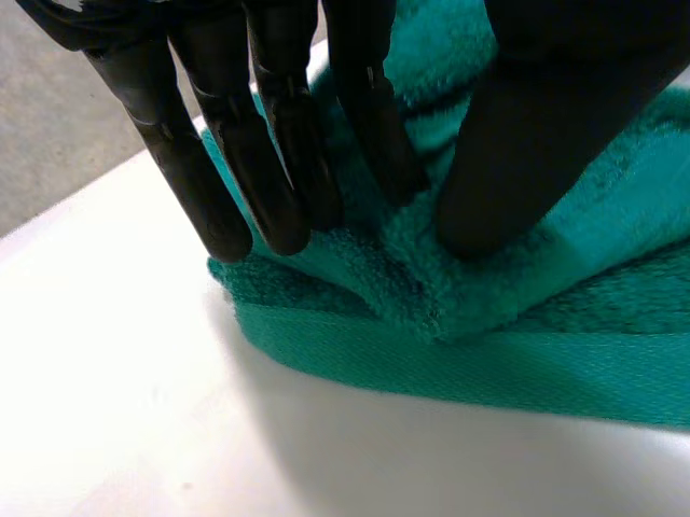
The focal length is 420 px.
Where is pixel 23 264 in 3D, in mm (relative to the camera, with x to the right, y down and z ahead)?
(-282, 2, 367)

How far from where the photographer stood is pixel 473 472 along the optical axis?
0.17 m

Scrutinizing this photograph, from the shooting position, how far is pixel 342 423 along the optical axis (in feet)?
0.63

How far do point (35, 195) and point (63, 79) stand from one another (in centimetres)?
15.2

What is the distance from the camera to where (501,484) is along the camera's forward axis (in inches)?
6.45

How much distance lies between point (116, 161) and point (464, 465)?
0.59 metres

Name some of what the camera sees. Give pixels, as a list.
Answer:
- towel (485, 323)

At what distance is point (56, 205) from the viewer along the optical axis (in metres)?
0.56

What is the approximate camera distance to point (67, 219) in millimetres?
440

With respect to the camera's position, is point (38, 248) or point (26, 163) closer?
point (38, 248)

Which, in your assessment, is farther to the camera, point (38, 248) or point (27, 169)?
point (27, 169)

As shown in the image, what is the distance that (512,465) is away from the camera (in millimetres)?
168

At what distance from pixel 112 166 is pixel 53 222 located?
0.14 metres

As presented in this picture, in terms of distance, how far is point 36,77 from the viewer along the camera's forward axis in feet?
1.67

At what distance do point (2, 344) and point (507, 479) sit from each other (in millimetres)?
306

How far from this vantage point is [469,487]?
6.50 inches

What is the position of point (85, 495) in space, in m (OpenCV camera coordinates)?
(-0.119, 0.107, 0.192)
